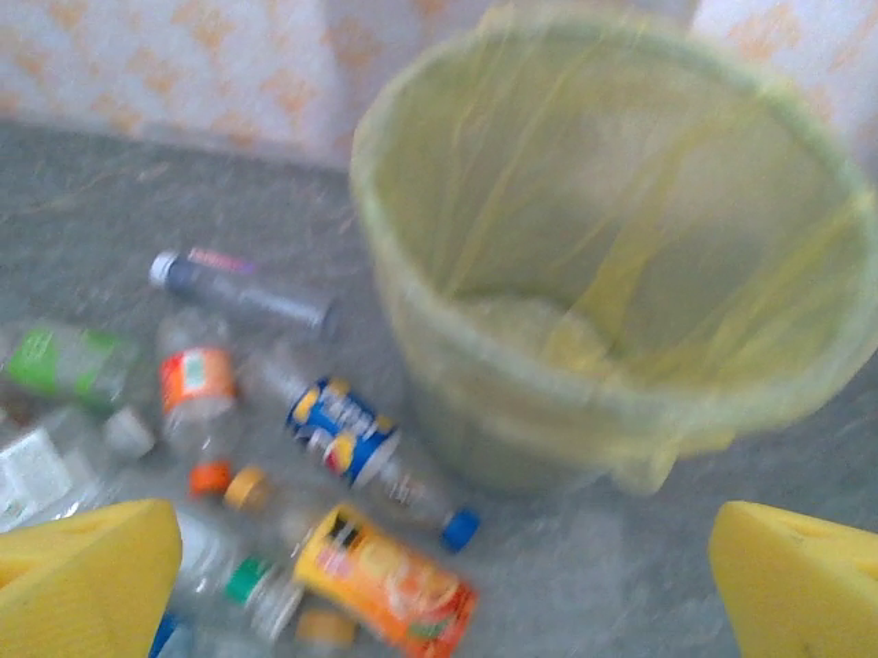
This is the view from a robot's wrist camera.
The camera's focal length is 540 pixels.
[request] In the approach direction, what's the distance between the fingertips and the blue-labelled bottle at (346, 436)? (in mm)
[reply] 267
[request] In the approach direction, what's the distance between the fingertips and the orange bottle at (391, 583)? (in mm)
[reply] 186
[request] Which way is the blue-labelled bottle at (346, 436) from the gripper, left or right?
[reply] left
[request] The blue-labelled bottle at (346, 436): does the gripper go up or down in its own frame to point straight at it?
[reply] down
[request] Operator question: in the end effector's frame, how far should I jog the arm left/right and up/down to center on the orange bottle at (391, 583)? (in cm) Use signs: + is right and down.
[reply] (-3.7, 25.1)
